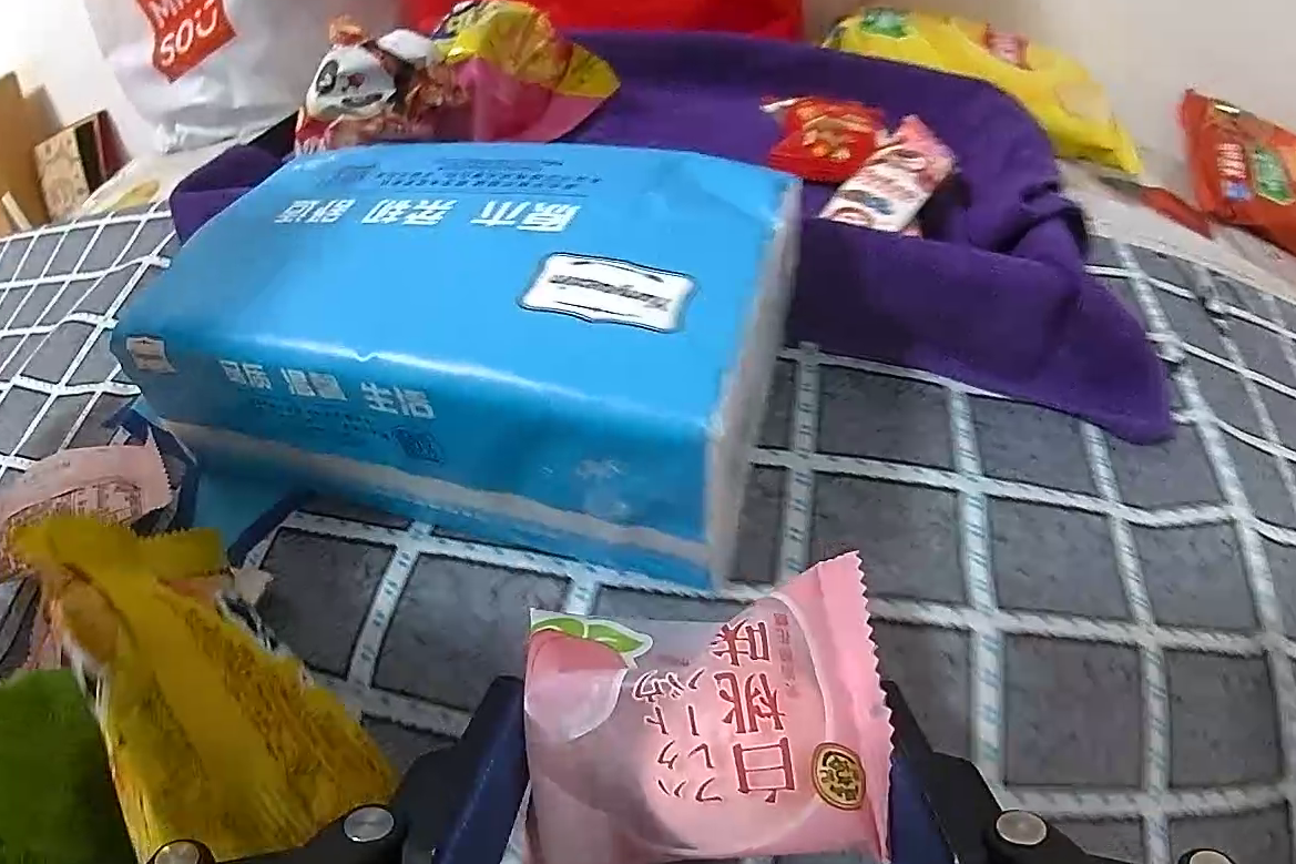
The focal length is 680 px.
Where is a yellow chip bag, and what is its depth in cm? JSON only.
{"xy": [1048, 81], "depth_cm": 28.5}
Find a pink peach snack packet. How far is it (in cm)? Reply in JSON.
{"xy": [672, 737], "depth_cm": 10.2}
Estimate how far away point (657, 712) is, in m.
0.104
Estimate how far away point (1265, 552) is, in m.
0.144
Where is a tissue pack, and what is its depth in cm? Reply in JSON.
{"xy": [530, 346], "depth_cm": 10.4}
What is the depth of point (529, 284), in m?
0.111
